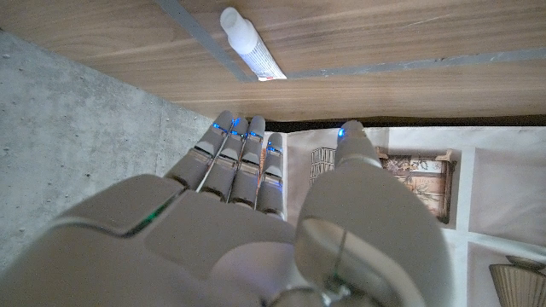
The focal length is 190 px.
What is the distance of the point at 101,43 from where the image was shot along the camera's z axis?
217 millimetres

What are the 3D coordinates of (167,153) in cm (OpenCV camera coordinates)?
(-23.6, -1.1, 43.9)

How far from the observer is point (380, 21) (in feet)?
0.499

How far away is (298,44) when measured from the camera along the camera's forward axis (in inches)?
7.45

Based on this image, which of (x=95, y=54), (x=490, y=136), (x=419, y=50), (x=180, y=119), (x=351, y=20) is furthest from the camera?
(x=180, y=119)

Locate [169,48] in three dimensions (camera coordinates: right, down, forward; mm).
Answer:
(-114, -116, 215)

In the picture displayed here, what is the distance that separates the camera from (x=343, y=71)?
0.755 feet

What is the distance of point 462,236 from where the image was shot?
0.353 meters

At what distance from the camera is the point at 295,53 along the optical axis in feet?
0.669

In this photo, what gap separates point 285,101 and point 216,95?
0.132 meters

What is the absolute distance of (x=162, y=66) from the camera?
0.261 m

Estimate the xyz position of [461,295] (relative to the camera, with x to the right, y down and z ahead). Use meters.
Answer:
(0.356, 0.235, 0.350)

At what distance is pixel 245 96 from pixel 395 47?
23.8cm

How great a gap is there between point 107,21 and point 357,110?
15.07 inches

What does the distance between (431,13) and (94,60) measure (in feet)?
1.252

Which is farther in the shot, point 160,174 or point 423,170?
point 160,174

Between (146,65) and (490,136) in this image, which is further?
(490,136)

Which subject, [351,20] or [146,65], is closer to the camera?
[351,20]

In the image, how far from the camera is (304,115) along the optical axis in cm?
43.5

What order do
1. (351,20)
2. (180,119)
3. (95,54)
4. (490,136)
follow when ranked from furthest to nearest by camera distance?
1. (180,119)
2. (490,136)
3. (95,54)
4. (351,20)

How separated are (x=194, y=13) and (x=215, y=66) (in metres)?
0.087

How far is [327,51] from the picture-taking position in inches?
7.72

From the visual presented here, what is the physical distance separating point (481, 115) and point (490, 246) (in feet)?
0.707
